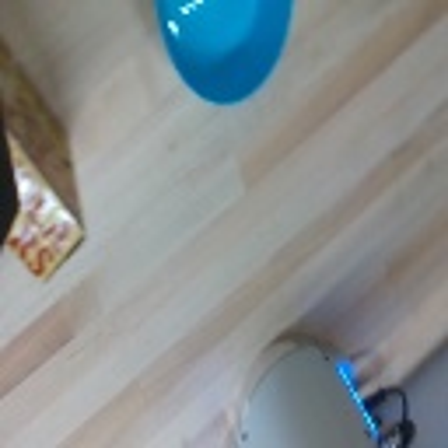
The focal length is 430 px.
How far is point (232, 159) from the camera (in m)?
0.419
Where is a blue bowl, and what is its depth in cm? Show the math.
Position in the image: (229, 40)
Edge pixels: (169, 52), (281, 52)
Span in pixels = 281 − 169 = 112 px
True span ≈ 9.6 cm
Distance = focal length × true span ÷ span in pixels = 430 × 9.6 ÷ 112 = 36.9 cm
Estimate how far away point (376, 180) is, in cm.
49.3
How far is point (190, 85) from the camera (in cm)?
34.5
